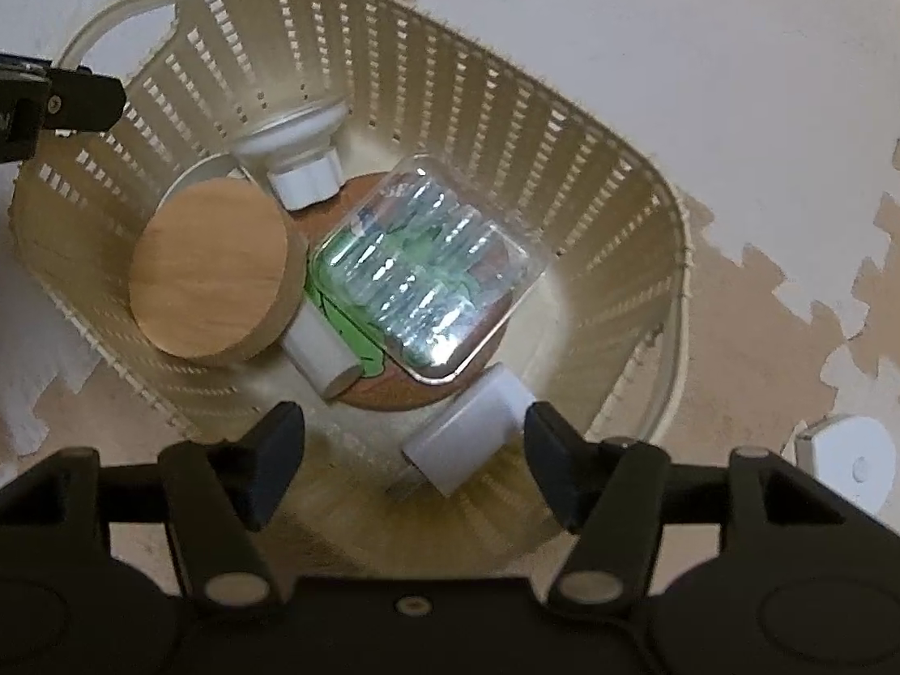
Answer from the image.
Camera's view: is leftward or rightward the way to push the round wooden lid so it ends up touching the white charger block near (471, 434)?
Rightward.
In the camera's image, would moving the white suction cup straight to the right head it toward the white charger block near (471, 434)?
Yes.
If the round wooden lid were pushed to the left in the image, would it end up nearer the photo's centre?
No.
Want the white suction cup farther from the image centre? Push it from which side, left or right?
Right.
